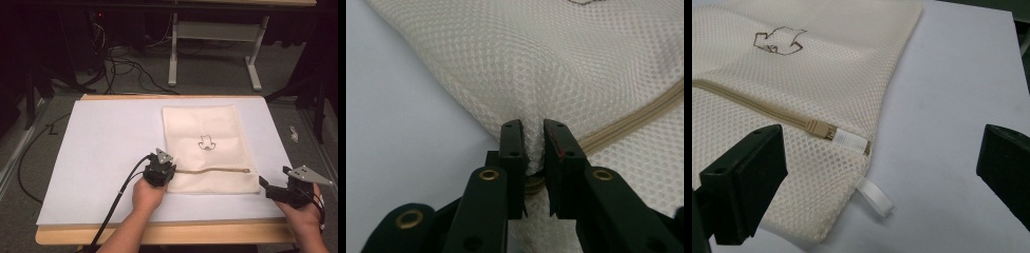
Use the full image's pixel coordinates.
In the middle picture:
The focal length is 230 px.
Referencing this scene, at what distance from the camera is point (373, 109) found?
127 millimetres

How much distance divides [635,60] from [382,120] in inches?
6.70

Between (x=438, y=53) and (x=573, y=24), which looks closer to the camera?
(x=438, y=53)

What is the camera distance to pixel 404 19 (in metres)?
0.144

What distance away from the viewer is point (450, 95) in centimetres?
13.1

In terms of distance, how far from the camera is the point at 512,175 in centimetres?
7.7

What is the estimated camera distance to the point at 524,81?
10.7cm

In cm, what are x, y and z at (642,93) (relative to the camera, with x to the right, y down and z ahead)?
(8.1, -2.1, 14.8)

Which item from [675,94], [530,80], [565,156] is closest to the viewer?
[565,156]

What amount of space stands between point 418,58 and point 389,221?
122 millimetres

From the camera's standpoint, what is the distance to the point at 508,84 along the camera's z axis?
10.8cm

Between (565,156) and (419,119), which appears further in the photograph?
(419,119)

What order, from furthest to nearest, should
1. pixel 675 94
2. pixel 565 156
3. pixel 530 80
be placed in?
pixel 675 94
pixel 530 80
pixel 565 156

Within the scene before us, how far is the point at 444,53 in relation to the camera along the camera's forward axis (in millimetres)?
124

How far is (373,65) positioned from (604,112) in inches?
5.63

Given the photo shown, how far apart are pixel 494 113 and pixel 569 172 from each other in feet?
0.177

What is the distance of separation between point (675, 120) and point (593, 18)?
102 mm

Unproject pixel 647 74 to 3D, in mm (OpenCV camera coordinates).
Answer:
(91, -36, 159)

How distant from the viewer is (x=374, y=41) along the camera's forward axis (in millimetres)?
153

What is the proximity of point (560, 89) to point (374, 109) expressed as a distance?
104mm

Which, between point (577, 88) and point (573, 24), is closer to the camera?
point (577, 88)

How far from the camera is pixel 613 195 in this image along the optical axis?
0.061 m

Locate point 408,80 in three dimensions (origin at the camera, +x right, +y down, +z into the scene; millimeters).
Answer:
(-66, -28, 140)
